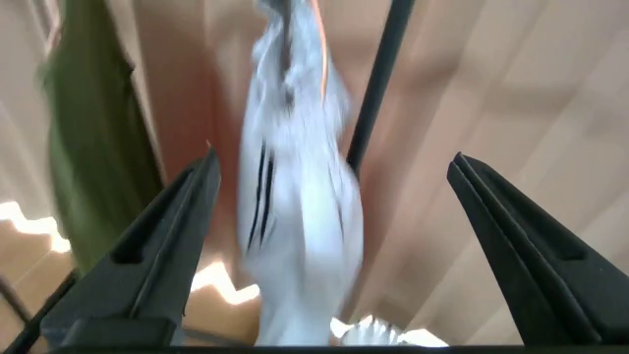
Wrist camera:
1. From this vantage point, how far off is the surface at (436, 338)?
about 113.4 cm
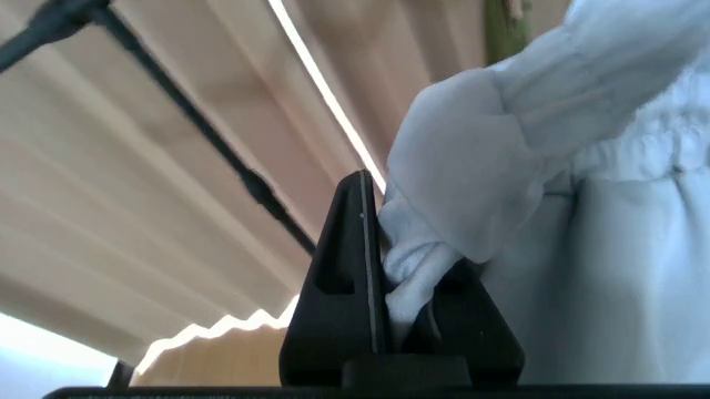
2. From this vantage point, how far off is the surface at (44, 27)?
about 35.1 cm
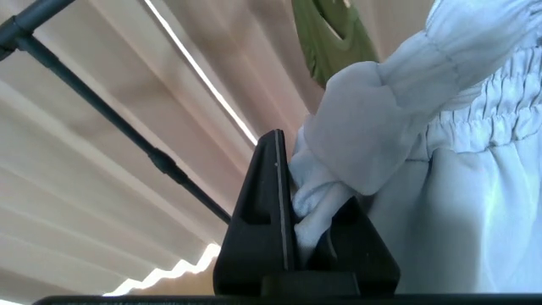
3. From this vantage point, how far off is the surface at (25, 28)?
about 35.0 cm
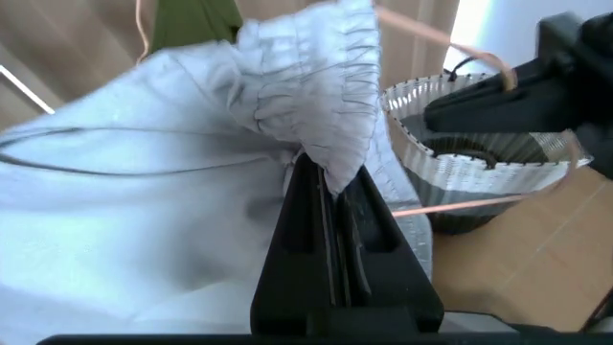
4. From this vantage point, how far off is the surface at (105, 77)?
about 64.7 cm
